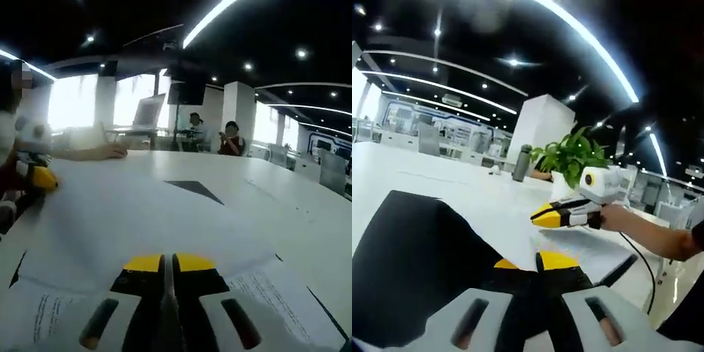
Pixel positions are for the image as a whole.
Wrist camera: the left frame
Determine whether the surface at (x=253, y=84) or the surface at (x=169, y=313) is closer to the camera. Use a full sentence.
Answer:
Depth-wise, of the surface at (x=253, y=84) and the surface at (x=169, y=313), the nearer is the surface at (x=169, y=313).
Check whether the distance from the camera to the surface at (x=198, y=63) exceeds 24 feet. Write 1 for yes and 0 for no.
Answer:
0
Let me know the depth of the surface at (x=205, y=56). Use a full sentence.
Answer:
The surface at (x=205, y=56) is at a depth of 9.2 feet.
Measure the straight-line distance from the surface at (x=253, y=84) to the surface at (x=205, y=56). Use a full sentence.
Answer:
The surface at (x=253, y=84) and the surface at (x=205, y=56) are 5.9 feet apart.
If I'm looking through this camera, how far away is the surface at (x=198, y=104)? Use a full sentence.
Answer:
The distance from the camera to the surface at (x=198, y=104) is 6.1 feet.
